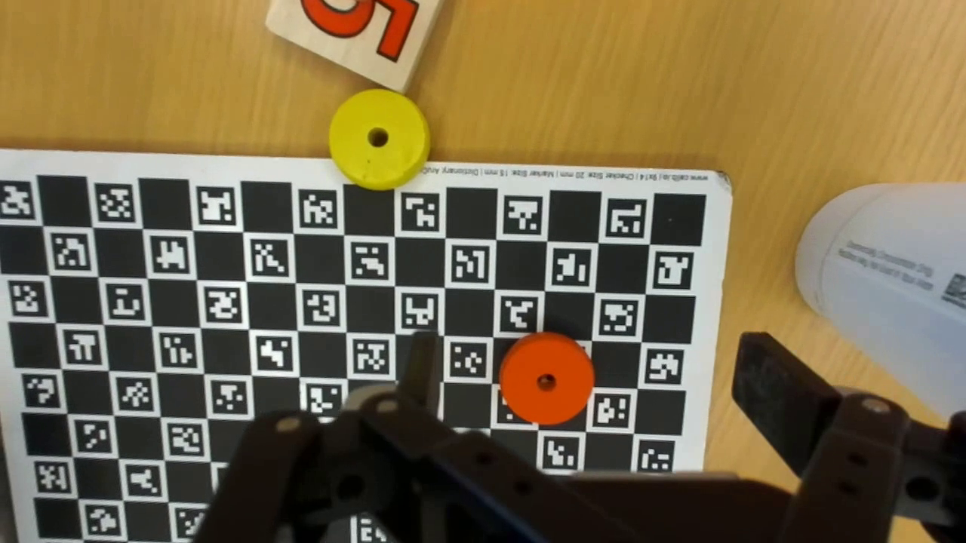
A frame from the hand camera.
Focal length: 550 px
Would moving the orange disc rightward in the camera view bring it horizontally closer to the yellow coin at (380, 127)?
no
Is the orange disc's pixel column index in the image lower than the yellow coin at (380, 127)'s?
no
